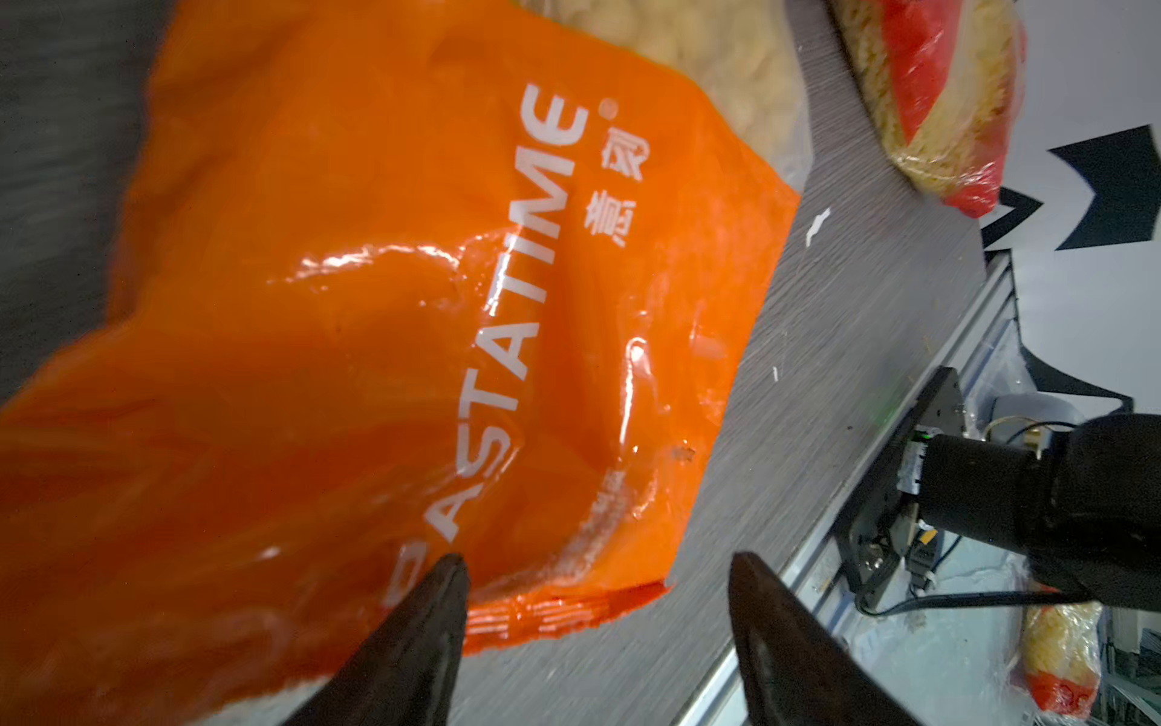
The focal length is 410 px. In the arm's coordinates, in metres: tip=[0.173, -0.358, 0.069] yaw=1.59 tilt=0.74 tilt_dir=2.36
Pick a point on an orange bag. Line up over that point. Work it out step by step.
Orange bag: pixel (457, 228)
Spot straight below the gripper: (501, 506)
Error right in the picture ≈ -0.028 m
Error up in the picture ≈ 0.076 m
Picture right, in the arm's axes = (cos(yaw), sin(yaw)) = (cos(1.59), sin(1.59)) = (-0.019, 1.000)
Picture up, in the arm's axes = (-sin(yaw), cos(yaw)) = (-1.000, -0.019)
Move = error right · picture right + error up · picture up = -0.028 · (-0.019, 1.000) + 0.076 · (-1.000, -0.019) = (-0.075, -0.029) m
Target = tip + move = (0.173, -0.358) + (-0.075, -0.029) = (0.098, -0.387) m
Length of the move = √((-0.075)² + (-0.029)²) = 0.080 m
Lined up before moving (within 0.02 m)? 0.080 ≥ 0.02, so no
